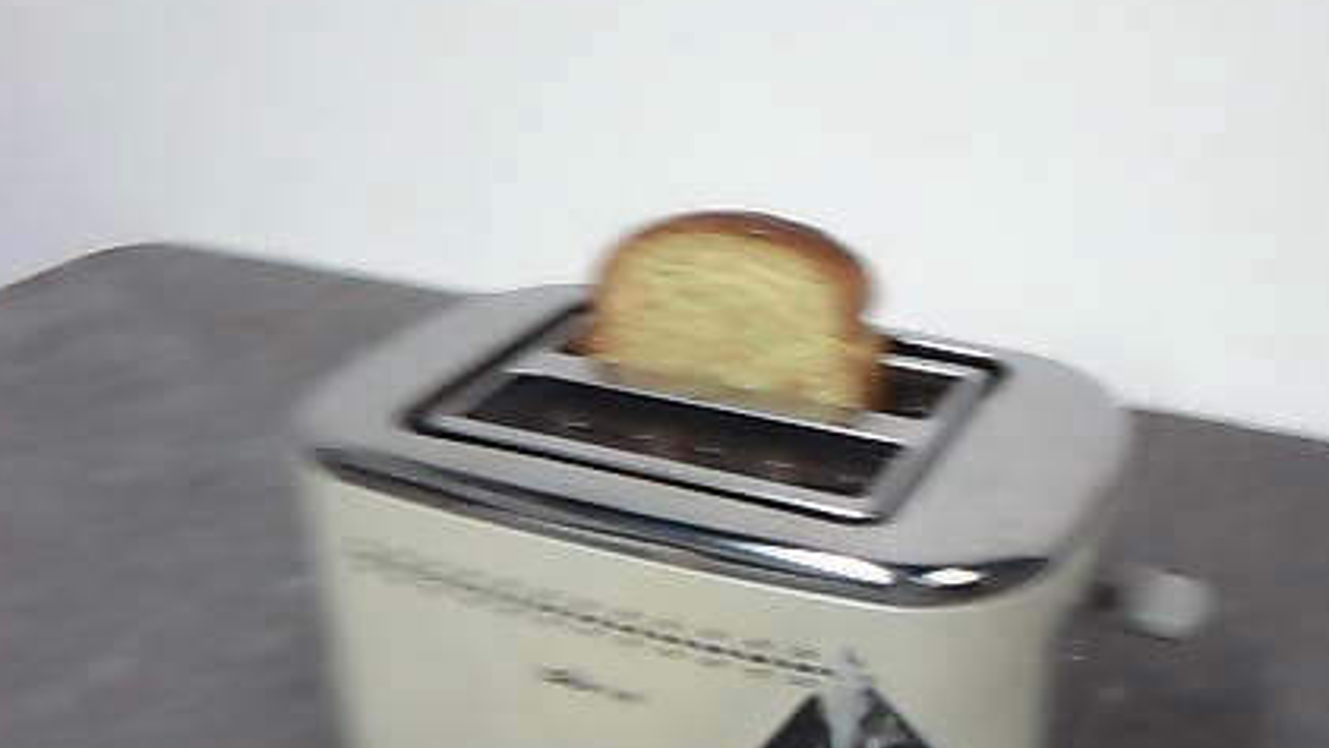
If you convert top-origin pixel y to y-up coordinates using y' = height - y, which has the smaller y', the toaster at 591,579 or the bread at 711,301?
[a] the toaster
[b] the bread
[a] the toaster
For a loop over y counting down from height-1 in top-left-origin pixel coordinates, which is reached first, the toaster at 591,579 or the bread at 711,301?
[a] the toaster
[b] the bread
[a] the toaster
